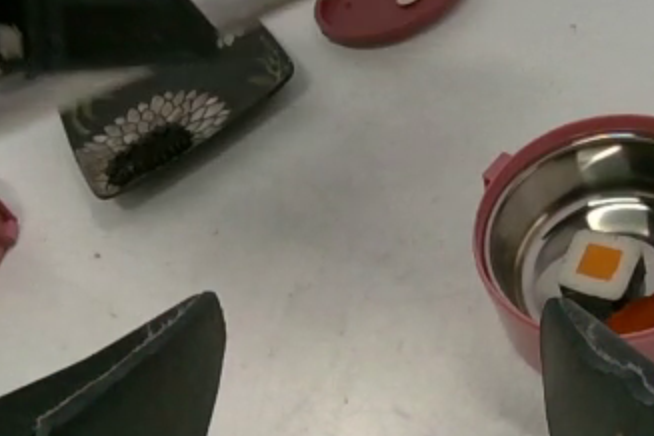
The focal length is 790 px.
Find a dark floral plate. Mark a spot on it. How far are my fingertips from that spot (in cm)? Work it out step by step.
Where the fingertips would meet: pixel (379, 317), depth ≈ 14.9 cm
Dark floral plate: pixel (139, 129), depth ≈ 67.4 cm
Ahead = object depth - fingertip depth = 67.4 - 14.9 = 52.5 cm
Right of the fingertips ≈ -23.0 cm
Down from the fingertips ≈ -10.3 cm
Total distance = sqrt(ahead^2 + right^2 + down^2) = sqrt(52.5^2 + (-23.0)^2 + (-10.3)^2) = 58.2 cm
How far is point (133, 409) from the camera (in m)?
0.104
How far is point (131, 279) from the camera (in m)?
0.588
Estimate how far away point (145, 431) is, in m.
0.108
